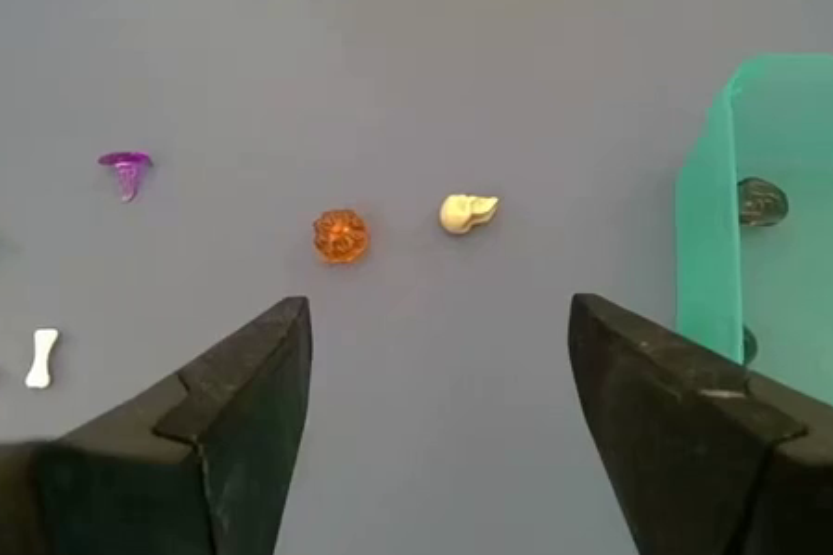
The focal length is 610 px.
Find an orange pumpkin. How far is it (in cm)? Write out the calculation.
Location: (338, 236)
Opposite edges: (314, 236), (370, 236)
Span in the image = 370 - 314 = 56 px
Physical span ≈ 2.4 cm
Distance = focal length × physical span / span in the image = 610 × 2.4 / 56 = 26.1 cm
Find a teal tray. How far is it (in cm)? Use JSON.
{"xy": [832, 234], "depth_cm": 24.6}
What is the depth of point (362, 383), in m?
0.247
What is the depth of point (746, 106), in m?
0.226
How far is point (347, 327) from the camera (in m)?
0.255
